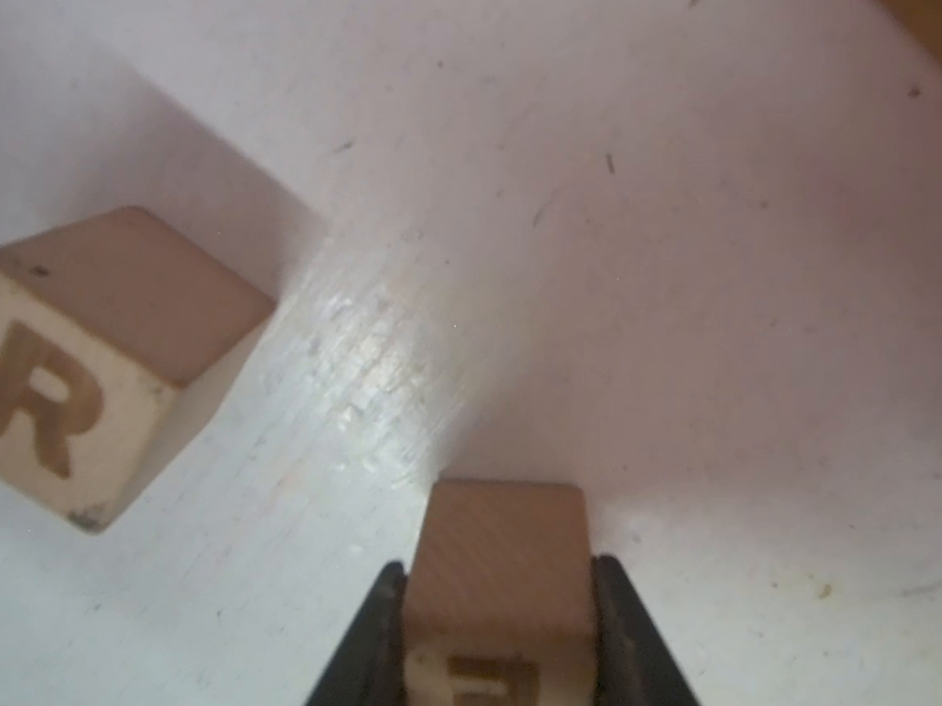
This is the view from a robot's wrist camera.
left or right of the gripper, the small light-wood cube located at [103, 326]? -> Left
